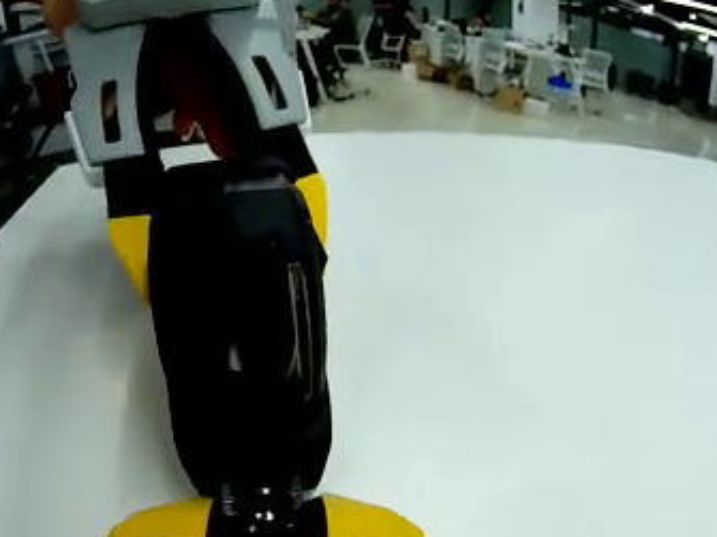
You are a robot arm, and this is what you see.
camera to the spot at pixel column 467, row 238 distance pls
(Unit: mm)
It's about 275mm away.

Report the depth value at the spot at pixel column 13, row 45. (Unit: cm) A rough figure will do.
84cm.

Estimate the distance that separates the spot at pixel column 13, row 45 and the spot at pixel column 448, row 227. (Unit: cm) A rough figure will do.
Just about 124cm.

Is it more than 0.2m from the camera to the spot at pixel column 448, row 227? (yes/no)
yes

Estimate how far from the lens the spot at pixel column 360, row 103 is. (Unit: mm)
Approximately 3312mm.

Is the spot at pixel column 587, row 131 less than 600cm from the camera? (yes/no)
yes

